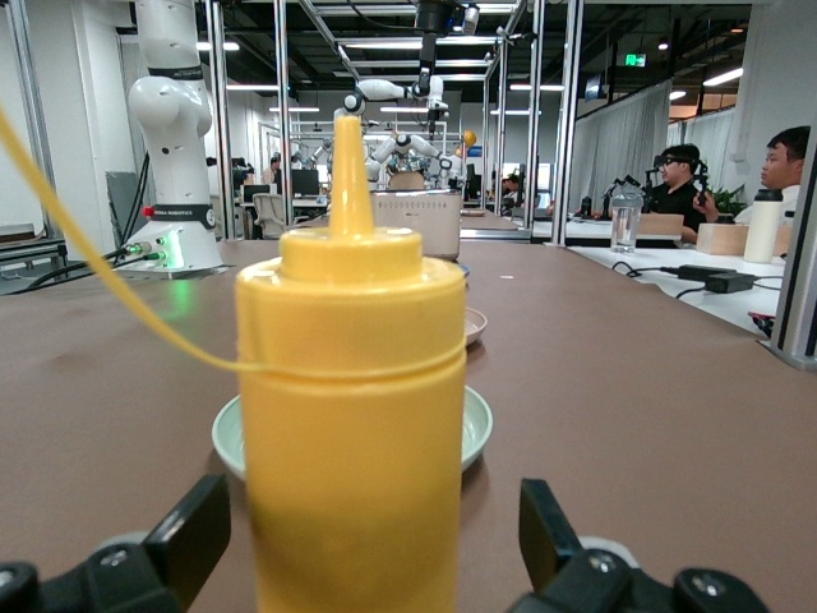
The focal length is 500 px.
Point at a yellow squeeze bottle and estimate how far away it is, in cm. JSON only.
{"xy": [352, 318], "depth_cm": 10.5}
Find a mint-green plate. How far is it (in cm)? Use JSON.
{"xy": [478, 420], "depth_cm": 37.7}
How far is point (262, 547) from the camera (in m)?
0.132
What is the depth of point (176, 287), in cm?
92.2
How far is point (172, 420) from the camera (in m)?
0.404
